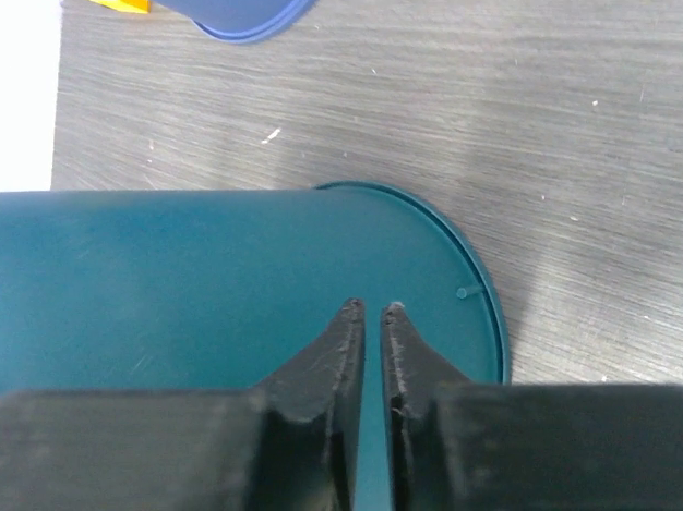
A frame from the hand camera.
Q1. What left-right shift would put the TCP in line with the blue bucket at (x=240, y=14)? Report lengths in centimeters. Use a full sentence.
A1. To line the gripper up with the blue bucket at (x=240, y=14), it needs to move 10.6cm to the left.

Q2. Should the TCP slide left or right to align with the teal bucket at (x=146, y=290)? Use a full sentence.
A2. From the hand's current position, the teal bucket at (x=146, y=290) is to the left.

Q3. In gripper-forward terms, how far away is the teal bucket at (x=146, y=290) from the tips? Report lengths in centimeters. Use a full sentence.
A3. Ignoring sideways offset, the teal bucket at (x=146, y=290) is ahead of the fingertips along the approach axis by 1.0cm.

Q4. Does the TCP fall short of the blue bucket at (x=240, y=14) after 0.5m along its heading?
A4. nope

